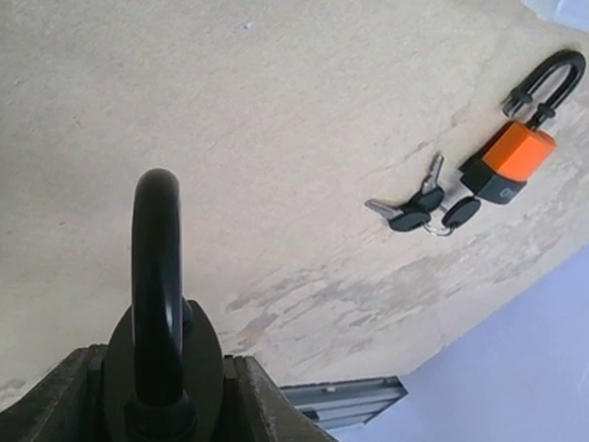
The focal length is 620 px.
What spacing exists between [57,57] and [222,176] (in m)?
0.097

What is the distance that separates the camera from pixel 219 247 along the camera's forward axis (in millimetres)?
300

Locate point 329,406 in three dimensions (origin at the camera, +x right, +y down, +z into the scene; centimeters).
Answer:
(3.5, 19.9, 66.9)

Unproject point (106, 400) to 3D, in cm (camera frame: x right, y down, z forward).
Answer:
(-3.4, 3.2, 10.7)

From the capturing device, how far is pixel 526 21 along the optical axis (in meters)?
0.289

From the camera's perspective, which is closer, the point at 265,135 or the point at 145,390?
the point at 145,390

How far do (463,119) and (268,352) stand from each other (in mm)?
217

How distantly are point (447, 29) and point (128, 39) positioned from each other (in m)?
0.138

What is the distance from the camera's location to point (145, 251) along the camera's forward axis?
100 mm

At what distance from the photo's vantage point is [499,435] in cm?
74.5

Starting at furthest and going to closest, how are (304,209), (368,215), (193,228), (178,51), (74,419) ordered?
(368,215) > (304,209) > (193,228) > (178,51) > (74,419)

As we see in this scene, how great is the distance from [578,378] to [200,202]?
59.7 centimetres

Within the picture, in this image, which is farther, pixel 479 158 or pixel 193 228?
pixel 479 158

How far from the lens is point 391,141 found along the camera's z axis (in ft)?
1.013

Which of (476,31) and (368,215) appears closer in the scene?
(476,31)

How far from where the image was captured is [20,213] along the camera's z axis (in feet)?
0.683

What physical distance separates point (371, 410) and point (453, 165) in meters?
0.500

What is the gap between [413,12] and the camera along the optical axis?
9.55 inches

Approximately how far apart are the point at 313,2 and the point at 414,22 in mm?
54

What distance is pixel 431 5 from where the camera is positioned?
24.5 cm

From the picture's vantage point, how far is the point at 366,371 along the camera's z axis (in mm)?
647

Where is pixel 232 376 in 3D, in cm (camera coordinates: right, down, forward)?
(-1.2, 3.0, 11.7)

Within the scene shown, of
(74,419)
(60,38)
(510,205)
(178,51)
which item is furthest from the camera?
(510,205)
